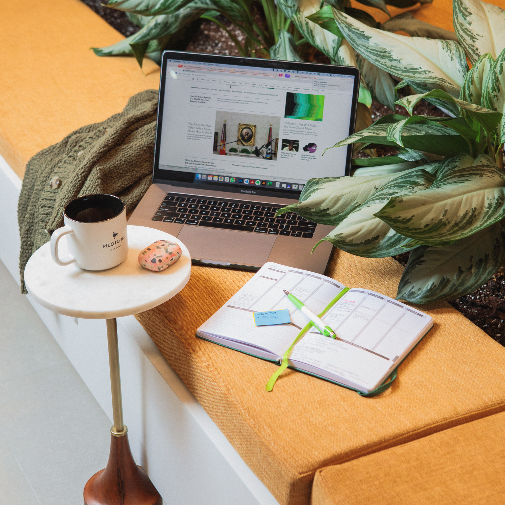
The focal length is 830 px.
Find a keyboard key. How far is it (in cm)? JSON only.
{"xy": [226, 226], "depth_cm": 135.7}
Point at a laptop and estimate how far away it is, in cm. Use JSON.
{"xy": [245, 156], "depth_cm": 140.6}
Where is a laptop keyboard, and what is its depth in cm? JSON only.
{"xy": [232, 215], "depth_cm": 137.6}
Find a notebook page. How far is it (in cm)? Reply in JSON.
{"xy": [269, 300], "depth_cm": 119.6}
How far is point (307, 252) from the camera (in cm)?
130.8
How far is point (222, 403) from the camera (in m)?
1.091
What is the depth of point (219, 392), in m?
1.094
